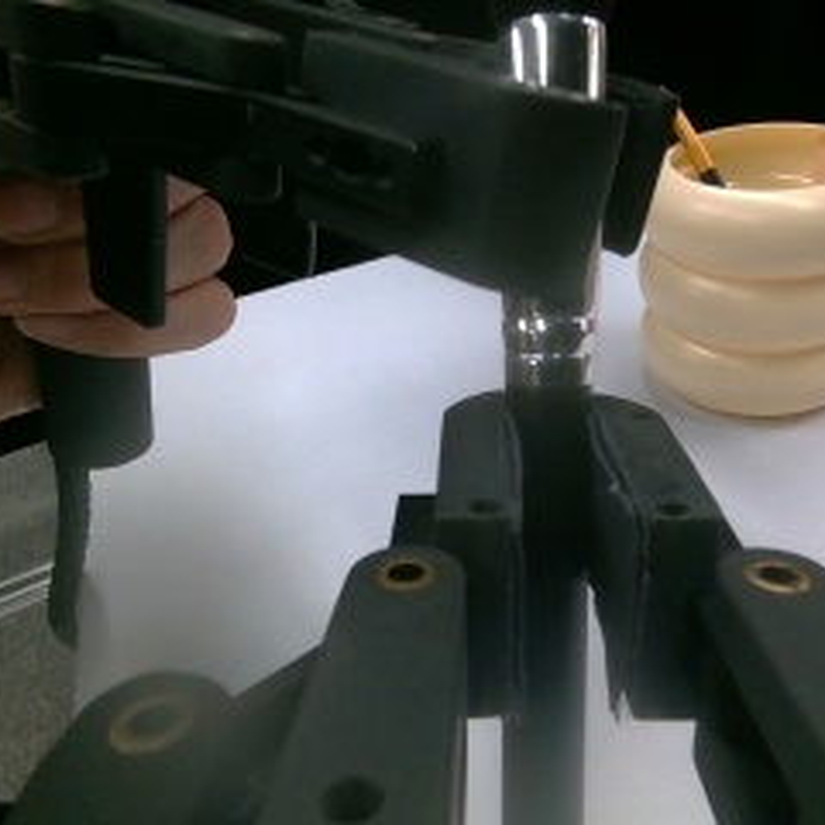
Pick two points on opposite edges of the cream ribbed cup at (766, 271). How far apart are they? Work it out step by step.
Real size ≈ 12.9 cm
Endpoints: (737, 414), (796, 125)
Apparent size = √((796 − 737)² + (414 − 125)²) = 295 px
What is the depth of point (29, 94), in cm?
9.8
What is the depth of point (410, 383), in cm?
38.2
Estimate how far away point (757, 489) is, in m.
0.284
